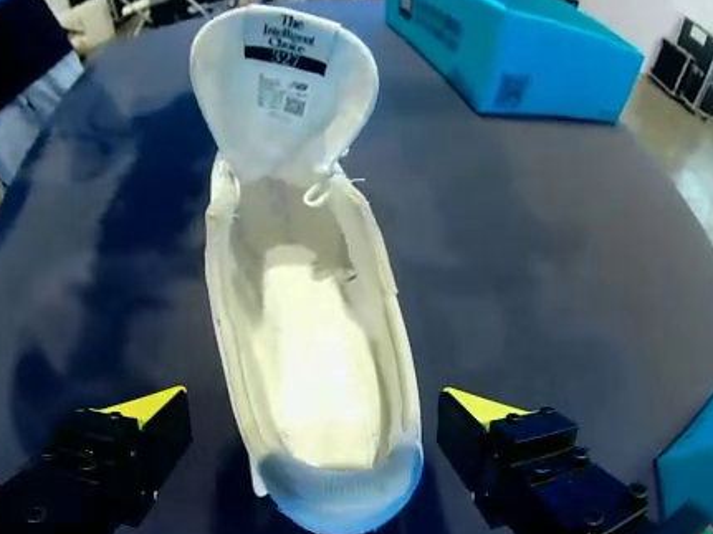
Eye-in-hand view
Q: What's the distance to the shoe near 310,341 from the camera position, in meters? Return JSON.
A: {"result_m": 0.203}
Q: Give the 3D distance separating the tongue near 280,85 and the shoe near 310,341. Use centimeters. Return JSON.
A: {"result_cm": 14.2}
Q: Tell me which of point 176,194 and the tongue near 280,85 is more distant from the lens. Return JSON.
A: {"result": "point 176,194"}
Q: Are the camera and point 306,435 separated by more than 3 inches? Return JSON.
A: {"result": true}
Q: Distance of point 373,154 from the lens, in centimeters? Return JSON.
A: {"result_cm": 32.1}
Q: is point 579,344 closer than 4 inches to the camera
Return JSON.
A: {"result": false}
